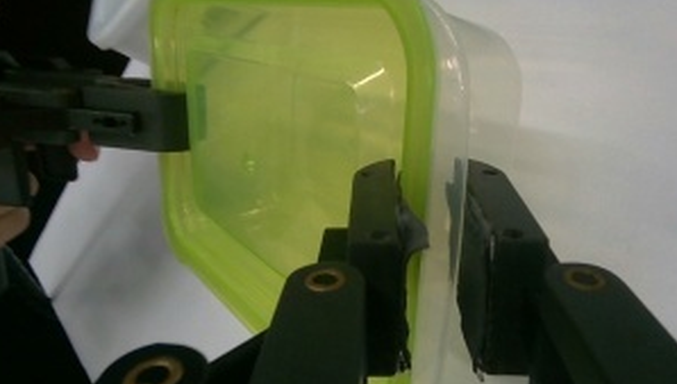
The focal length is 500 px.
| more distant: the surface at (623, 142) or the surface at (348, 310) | the surface at (623, 142) |
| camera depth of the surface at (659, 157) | 12.7 centimeters |
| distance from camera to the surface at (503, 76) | 17.0 centimeters |
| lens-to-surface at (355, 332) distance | 6.0 centimeters |
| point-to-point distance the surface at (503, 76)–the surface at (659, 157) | 6.1 centimeters |
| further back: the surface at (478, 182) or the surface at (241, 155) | the surface at (241, 155) |
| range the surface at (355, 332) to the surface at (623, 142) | 11.4 centimeters |
